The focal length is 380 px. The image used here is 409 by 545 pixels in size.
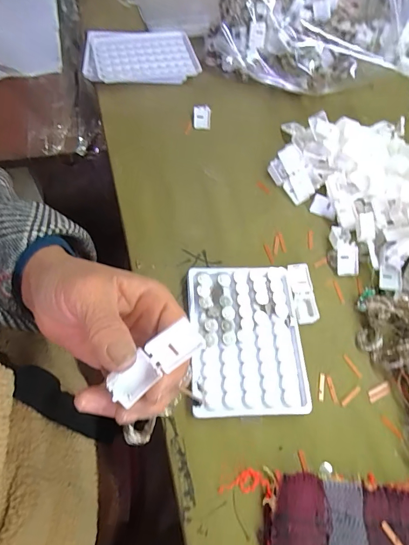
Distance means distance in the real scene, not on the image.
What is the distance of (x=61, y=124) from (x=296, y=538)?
51.1cm

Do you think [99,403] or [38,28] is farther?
[38,28]

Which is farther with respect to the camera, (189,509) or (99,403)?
(189,509)

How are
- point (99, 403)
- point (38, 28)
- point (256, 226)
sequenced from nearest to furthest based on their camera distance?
1. point (99, 403)
2. point (256, 226)
3. point (38, 28)

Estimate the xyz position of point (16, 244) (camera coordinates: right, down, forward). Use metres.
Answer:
(-0.133, -0.020, 0.270)

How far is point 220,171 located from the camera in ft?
1.398

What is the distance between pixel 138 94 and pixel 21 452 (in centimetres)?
41.4

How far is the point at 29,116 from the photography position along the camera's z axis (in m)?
0.516

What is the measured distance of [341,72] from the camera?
50.1 cm

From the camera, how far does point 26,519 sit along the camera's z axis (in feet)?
0.897

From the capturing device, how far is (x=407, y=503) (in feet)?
0.890

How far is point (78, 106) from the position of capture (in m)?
0.527

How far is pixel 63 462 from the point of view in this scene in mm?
347

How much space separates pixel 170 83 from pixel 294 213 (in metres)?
0.241

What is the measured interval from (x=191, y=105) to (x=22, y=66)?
26.9 centimetres

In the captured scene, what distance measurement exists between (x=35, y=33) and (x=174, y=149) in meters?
0.266

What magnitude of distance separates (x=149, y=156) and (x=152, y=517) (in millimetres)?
749

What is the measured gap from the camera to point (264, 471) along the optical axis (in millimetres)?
285

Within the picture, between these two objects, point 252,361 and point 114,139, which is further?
point 114,139

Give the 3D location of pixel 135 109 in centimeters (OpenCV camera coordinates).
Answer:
(-8.5, -20.1, 47.3)

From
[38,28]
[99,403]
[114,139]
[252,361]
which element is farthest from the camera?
[38,28]

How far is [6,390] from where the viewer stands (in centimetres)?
24.1

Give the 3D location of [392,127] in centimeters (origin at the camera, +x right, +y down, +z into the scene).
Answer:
(21.5, -16.6, 43.9)
